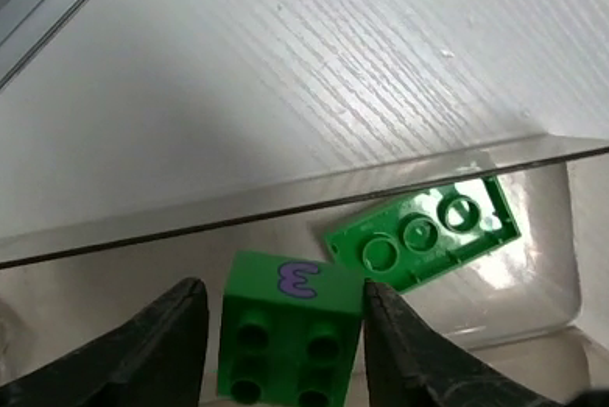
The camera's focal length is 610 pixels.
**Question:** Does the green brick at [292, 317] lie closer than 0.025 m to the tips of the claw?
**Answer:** Yep.

